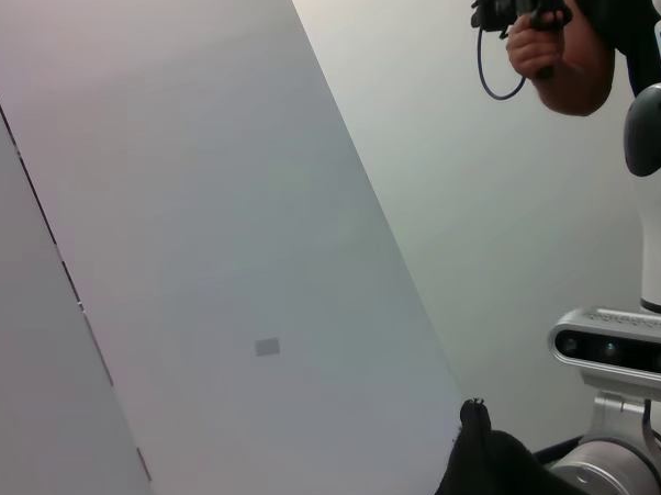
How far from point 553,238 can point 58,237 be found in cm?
131.1

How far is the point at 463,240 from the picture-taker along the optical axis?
1.814 m

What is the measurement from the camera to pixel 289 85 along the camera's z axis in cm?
91.1

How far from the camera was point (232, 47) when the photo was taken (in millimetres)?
914

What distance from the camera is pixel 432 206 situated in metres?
1.822

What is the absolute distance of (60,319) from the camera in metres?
0.856

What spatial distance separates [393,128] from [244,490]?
1187mm

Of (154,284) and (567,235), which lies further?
(567,235)

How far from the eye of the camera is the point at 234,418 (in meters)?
0.878

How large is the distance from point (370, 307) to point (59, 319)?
1.304ft

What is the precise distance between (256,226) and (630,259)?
125.2 cm

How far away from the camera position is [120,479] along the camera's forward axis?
2.745 ft

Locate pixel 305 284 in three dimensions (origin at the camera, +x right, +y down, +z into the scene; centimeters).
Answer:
(-3.3, 5.0, 89.0)

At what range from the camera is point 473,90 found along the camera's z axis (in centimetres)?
181.3

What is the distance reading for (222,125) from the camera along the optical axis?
35.68 inches

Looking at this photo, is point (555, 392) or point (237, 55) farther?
point (555, 392)

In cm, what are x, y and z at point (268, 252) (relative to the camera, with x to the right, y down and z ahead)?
(-8.3, 0.7, 89.4)

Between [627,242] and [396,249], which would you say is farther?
[627,242]

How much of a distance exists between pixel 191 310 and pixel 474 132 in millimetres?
1155

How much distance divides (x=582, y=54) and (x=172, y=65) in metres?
0.613

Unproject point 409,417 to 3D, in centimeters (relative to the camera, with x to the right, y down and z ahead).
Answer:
(10.3, 22.3, 87.7)
